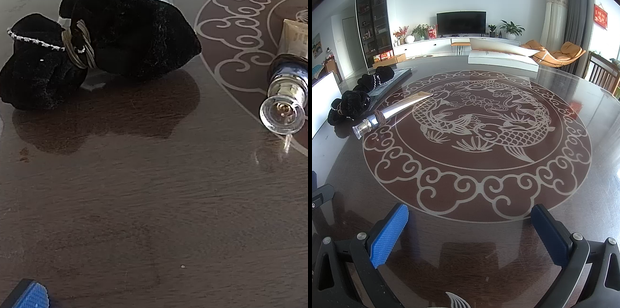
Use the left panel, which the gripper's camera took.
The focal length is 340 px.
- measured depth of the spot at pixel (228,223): 5.2in
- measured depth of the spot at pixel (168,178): 5.8in
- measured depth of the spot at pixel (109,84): 7.9in
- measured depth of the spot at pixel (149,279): 4.7in
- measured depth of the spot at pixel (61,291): 4.6in
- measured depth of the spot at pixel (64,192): 5.8in
